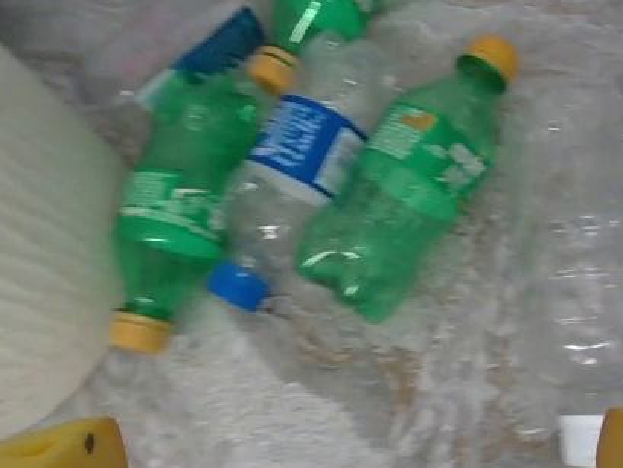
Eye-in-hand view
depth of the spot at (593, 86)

The camera is 12.6 inches from the spot at (593, 86).

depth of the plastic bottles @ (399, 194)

The camera is 10.9 inches from the plastic bottles @ (399, 194).

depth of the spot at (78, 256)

The camera is 12.5 inches from the spot at (78, 256).

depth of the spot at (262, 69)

The camera is 13.7 inches from the spot at (262, 69).

